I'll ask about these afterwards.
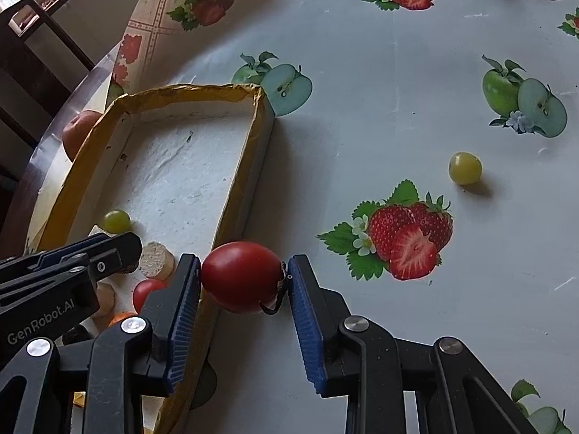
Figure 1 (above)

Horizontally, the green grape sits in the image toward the right.
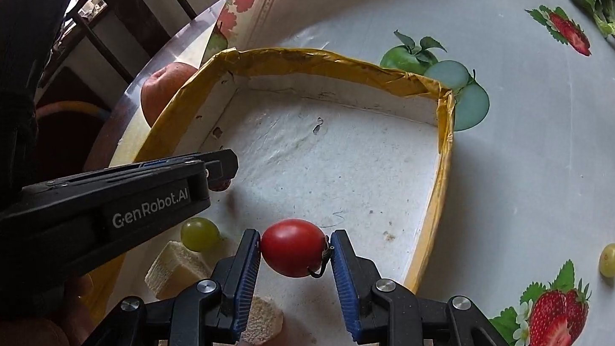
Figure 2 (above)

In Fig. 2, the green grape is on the left.
